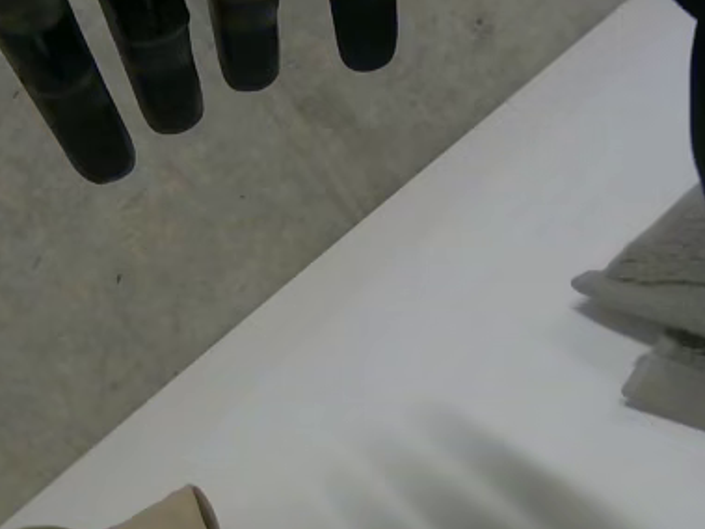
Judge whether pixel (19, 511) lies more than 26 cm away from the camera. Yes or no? yes
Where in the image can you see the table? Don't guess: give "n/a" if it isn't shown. (497, 507)
